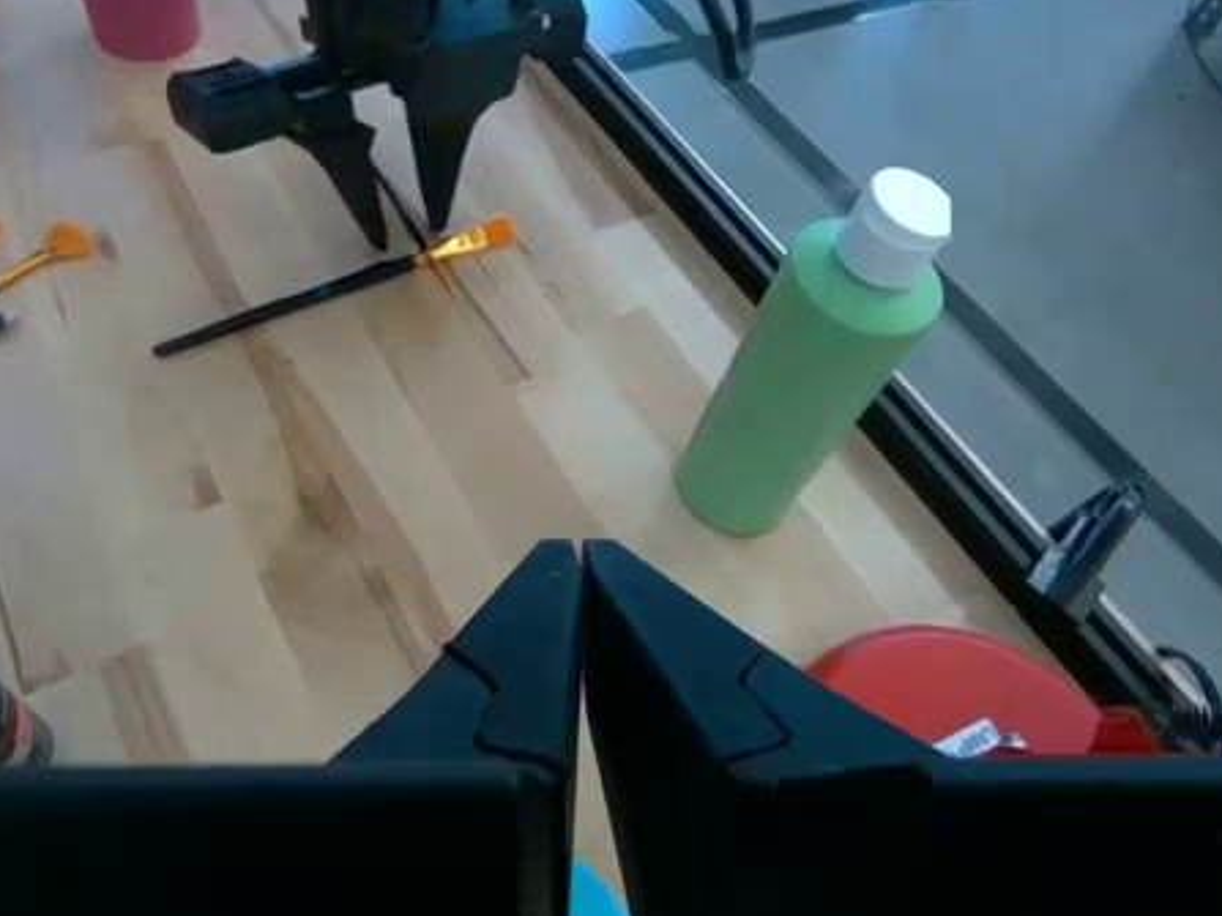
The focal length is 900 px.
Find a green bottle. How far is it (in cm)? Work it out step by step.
Location: (805, 370)
Endpoints: (760, 306), (876, 397)
Apparent size = √((876 - 760)² + (397 - 306)²) = 147 px
Physical size ≈ 4.9 cm
Depth = focal length · physical size / apparent size = 900 · 4.9 / 147 = 30.0 cm
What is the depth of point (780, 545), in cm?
37.5
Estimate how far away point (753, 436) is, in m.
0.326
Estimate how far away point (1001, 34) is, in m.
2.257
